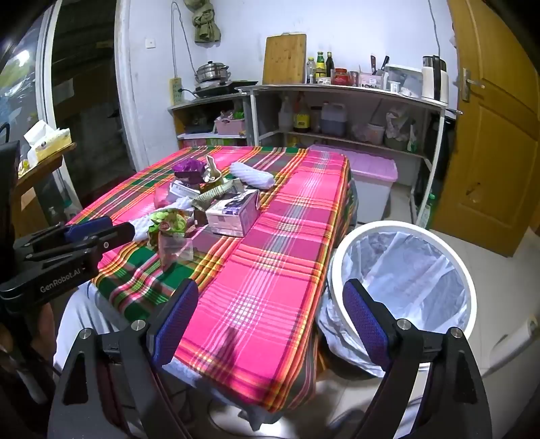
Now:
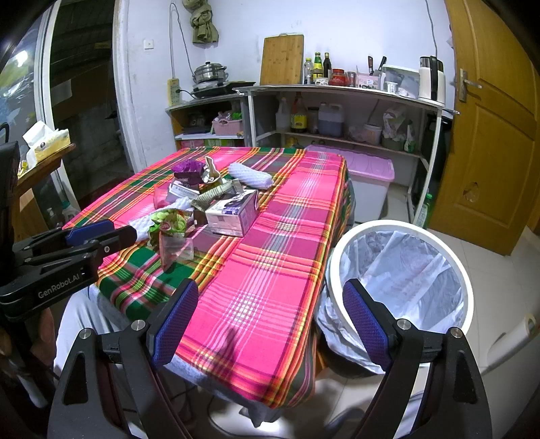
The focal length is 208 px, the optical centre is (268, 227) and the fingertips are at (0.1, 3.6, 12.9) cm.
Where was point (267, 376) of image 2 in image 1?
[266, 380]
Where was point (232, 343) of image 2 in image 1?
[231, 345]
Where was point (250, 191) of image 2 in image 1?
[252, 191]
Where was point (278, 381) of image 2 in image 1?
[277, 385]
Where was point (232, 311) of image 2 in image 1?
[231, 313]
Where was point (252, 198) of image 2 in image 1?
[253, 198]
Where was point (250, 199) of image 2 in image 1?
[251, 199]
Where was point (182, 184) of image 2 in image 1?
[182, 184]
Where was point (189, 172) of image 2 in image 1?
[189, 172]
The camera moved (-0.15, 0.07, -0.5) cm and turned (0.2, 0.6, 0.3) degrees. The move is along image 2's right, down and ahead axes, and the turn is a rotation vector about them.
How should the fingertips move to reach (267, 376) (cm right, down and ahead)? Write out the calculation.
In image 1: (266, 380)
Lens distortion: too large to triangulate
Depth ≈ 13.4 cm
Right of the camera ≈ -0.1 cm
Down from the camera ≈ 11.9 cm
Offset = (right, down, depth) - fingertips = (-0.1, 11.9, 13.4) - (0.1, 3.6, 12.9) = (-0.2, 8.3, 0.5) cm
Would closing now pinch that exact spot? no
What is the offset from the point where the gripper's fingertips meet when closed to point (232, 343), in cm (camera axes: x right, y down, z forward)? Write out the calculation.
In image 1: (231, 345)
Lens distortion: too large to triangulate
Depth ≈ 15.9 cm
Right of the camera ≈ -3.1 cm
Down from the camera ≈ 10.1 cm
Offset = (right, down, depth) - fingertips = (-3.1, 10.1, 15.9) - (0.1, 3.6, 12.9) = (-3.2, 6.5, 3.0) cm
Would closing now pinch that exact spot? no
